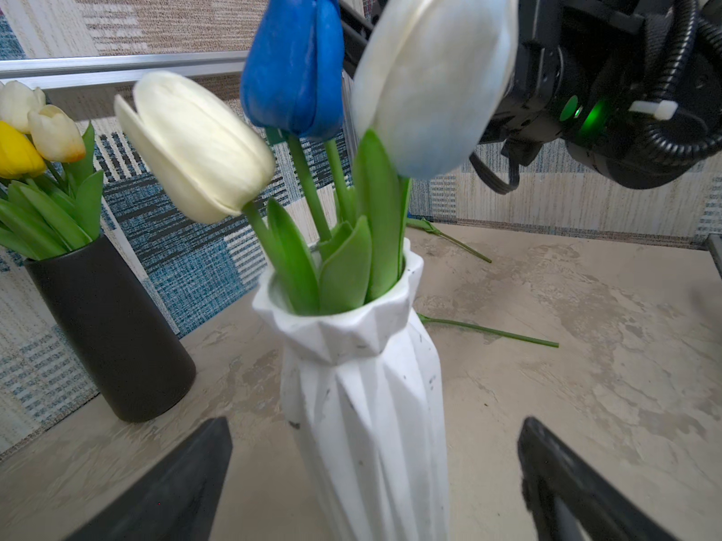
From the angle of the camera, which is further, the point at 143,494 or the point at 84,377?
the point at 84,377

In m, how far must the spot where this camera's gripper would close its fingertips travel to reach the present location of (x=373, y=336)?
0.03

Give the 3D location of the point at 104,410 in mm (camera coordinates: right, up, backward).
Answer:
(-348, -179, -431)

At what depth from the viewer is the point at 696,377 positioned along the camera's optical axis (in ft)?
1.01

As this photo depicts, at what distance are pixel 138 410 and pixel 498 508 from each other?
0.41 m

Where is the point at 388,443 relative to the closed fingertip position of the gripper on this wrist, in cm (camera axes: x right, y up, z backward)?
(0.9, -1.8, -3.0)

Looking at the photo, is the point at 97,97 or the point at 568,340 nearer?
the point at 568,340

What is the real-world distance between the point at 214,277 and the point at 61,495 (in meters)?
0.35

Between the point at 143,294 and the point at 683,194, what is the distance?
2.764 feet

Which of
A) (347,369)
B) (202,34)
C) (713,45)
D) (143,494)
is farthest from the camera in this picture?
(202,34)

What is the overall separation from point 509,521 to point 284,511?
7.61 inches

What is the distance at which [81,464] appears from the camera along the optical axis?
1.214ft

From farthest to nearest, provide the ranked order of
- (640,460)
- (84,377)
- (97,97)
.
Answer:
1. (84,377)
2. (97,97)
3. (640,460)

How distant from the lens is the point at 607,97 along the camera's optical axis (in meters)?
0.18

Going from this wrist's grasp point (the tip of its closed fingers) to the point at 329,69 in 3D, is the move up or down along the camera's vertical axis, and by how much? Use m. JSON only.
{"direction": "up", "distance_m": 0.106}

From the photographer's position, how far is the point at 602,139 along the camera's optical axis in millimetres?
179

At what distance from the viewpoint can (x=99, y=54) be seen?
425 mm

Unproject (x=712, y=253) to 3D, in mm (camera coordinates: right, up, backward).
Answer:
(569, 26, -470)

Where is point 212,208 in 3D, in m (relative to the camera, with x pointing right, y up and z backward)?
(-0.046, 0.018, -0.096)

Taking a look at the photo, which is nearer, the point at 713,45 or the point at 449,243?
the point at 713,45

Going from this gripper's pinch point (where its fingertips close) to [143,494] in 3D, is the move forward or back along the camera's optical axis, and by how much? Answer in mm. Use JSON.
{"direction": "back", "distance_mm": 29}

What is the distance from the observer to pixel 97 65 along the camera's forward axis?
0.39 m

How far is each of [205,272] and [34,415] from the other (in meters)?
0.29

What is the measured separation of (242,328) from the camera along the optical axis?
0.53 m

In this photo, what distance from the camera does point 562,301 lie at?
1.436ft

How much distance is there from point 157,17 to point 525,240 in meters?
0.72

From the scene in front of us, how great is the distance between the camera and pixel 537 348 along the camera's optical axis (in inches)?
14.88
